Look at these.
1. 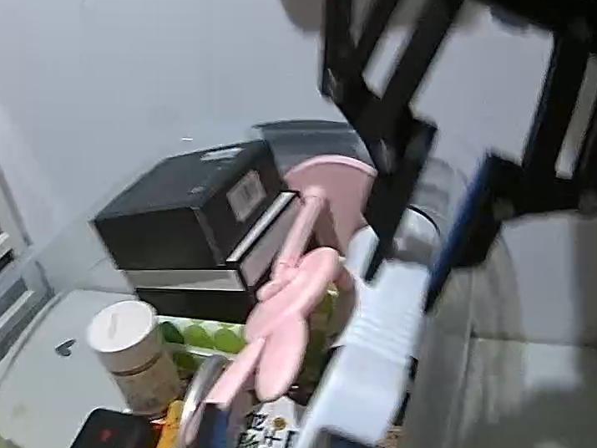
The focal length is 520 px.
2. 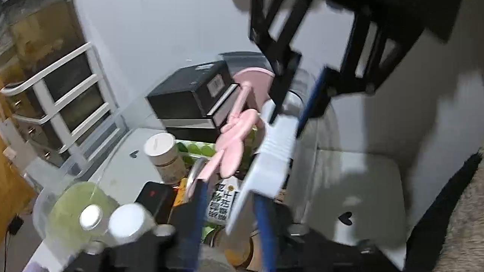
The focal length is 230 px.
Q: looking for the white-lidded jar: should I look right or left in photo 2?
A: left
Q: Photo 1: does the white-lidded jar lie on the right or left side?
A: left
